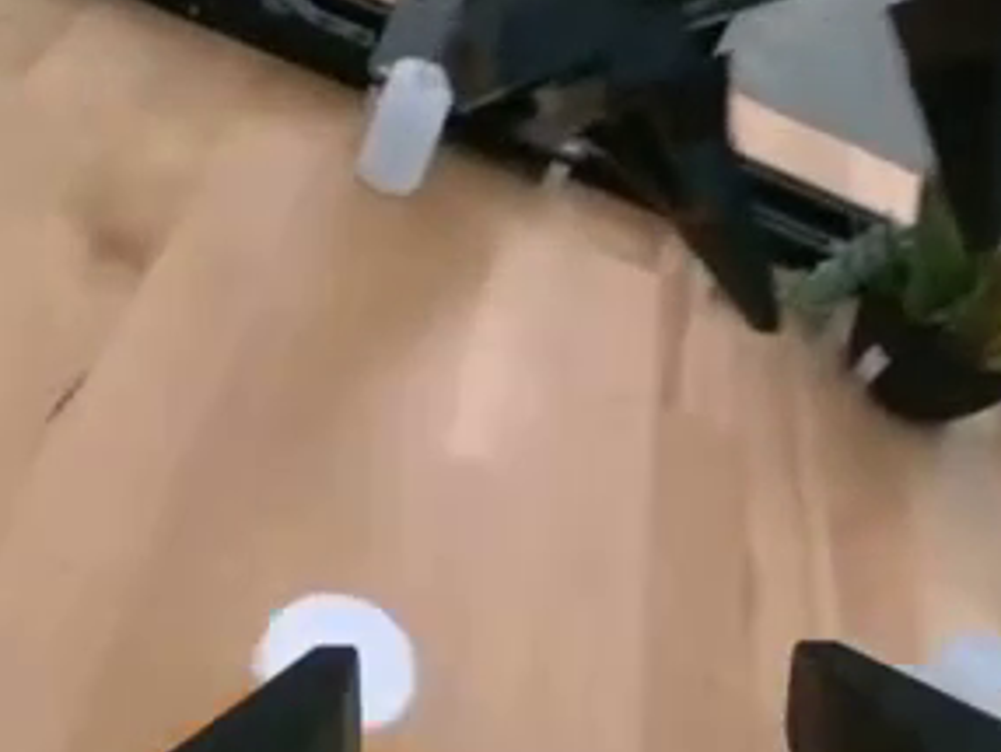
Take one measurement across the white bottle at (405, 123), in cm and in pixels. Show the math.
True size ≈ 6.6 cm
Edges: (384, 189), (427, 60)
Size in the image = sqrt((427 - 384)^2 + (189 - 60)^2) = 136 px
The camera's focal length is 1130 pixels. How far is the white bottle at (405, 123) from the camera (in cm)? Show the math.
Distance from the camera = focal length * true size / size in the image = 1130 * 6.6 / 136 = 54.8 cm
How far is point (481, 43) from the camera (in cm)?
25.3
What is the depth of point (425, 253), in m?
0.560
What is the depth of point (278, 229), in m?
0.533
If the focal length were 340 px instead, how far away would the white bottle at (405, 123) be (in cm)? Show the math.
Distance from the camera = focal length * true size / size in the image = 340 * 6.6 / 136 = 16.5 cm
